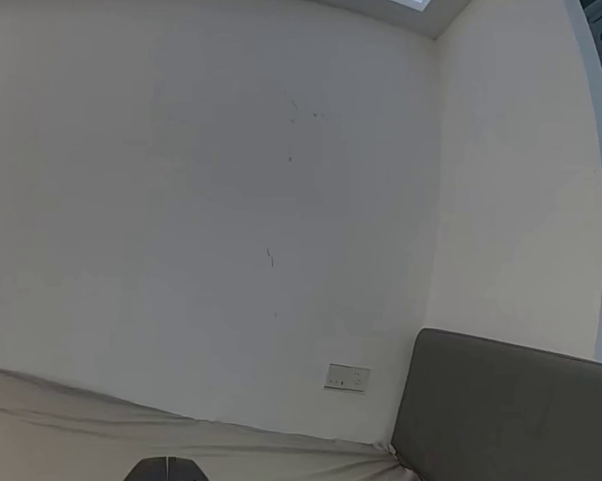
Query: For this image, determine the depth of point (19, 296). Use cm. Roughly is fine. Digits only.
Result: 119
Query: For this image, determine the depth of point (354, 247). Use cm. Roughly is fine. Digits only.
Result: 154
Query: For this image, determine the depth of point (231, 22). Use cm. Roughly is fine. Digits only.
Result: 155
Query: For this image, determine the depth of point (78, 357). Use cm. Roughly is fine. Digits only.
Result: 122
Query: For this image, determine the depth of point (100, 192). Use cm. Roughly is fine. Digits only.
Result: 132
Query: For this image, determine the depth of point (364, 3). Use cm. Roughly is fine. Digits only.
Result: 164
